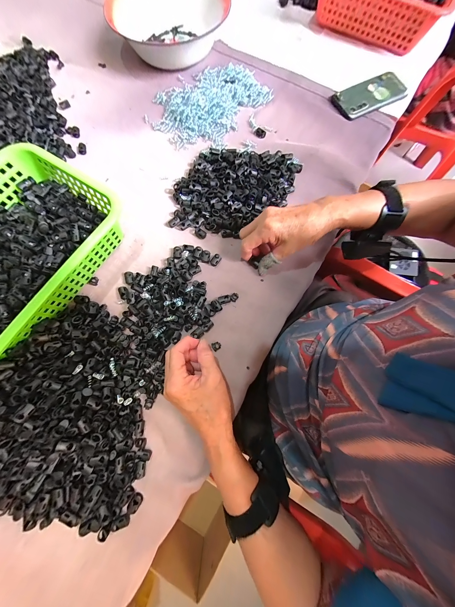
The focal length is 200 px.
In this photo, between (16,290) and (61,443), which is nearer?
(61,443)

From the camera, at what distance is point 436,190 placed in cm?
28.0

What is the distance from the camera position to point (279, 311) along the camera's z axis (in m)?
0.331

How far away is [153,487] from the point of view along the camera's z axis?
27.2 cm

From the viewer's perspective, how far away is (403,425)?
0.171m

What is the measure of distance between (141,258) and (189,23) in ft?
2.075

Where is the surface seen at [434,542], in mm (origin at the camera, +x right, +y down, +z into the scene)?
(132, 153, 131)

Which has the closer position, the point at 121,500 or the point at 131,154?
the point at 121,500

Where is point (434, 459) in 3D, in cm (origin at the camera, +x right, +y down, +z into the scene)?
(14.8, 11.1, 14.6)

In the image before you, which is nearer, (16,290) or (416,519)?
(416,519)

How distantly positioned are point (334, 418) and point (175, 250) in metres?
0.325

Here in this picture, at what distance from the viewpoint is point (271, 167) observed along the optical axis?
38.6 cm

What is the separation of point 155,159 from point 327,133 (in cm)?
36.1

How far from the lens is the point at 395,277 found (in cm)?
37.5

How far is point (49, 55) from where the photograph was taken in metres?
0.483

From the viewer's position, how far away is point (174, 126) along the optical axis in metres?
0.427

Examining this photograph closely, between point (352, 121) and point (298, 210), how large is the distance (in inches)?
14.49

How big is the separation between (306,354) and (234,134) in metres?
0.455

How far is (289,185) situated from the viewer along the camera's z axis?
0.397 metres

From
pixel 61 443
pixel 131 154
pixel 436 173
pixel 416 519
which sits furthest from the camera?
pixel 436 173

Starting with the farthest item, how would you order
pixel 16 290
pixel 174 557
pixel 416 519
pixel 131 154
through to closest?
pixel 174 557, pixel 131 154, pixel 16 290, pixel 416 519

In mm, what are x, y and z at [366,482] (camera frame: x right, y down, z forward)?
(120, 154, 176)

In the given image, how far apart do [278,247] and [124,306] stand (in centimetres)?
25.9
